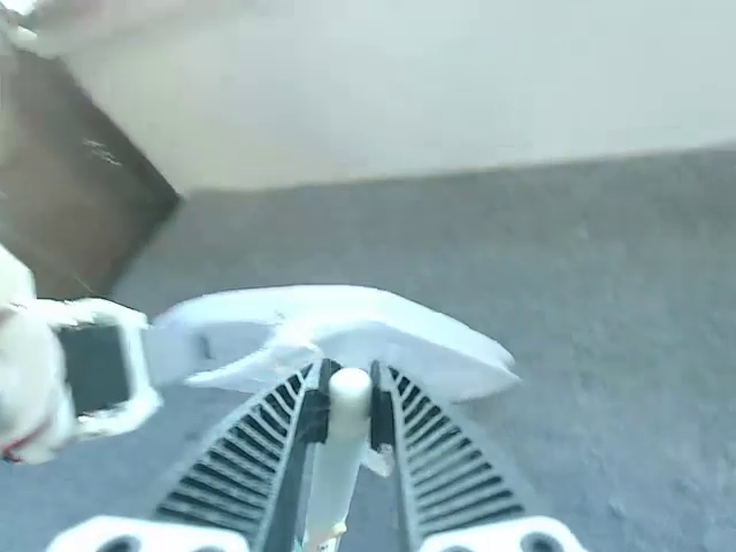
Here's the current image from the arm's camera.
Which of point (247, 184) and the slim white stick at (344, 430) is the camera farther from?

point (247, 184)

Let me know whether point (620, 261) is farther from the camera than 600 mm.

no

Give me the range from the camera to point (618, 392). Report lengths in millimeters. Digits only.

344

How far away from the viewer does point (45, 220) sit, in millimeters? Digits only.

672

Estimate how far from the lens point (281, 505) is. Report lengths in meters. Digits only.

0.09

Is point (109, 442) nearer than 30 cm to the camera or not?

no

